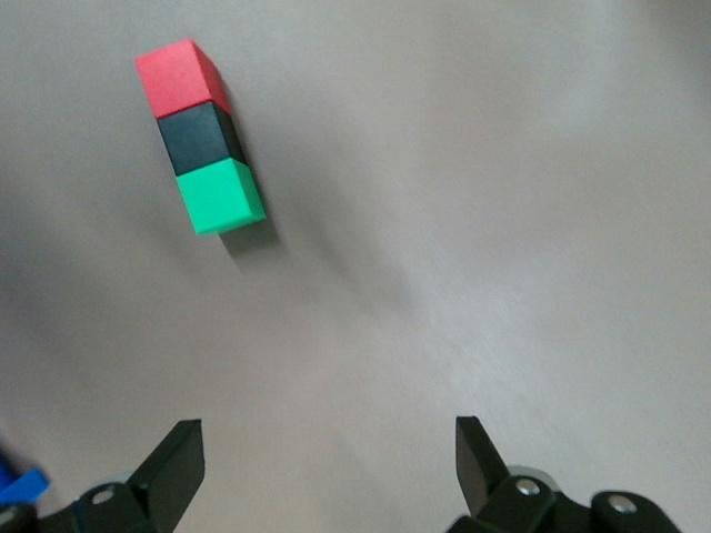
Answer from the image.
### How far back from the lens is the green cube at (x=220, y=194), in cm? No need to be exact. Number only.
24

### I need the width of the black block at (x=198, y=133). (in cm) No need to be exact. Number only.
4

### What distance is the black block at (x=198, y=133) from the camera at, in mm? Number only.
237

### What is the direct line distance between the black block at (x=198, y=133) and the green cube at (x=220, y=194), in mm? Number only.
36

